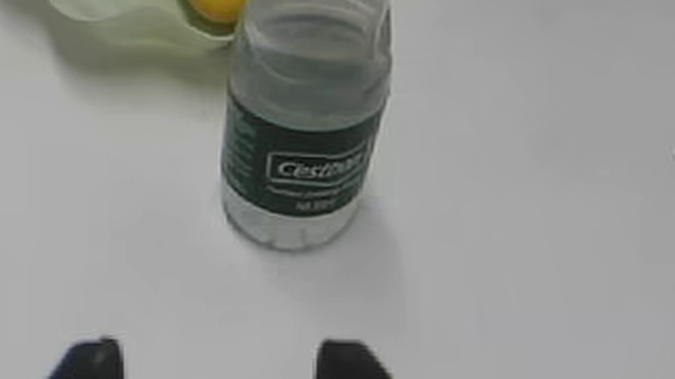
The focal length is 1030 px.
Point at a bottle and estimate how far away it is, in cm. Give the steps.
Location: (311, 61)
Edge pixels: (235, 43), (389, 59)
Size in pixels = √((389 - 235)² + (59 - 43)²) = 155 px
True size ≈ 5.6 cm
Distance from the camera = focal length · true size / size in pixels = 1030 · 5.6 / 155 = 37.2 cm
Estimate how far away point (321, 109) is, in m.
0.375
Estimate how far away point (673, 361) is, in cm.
41.4
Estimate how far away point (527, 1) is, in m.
0.566
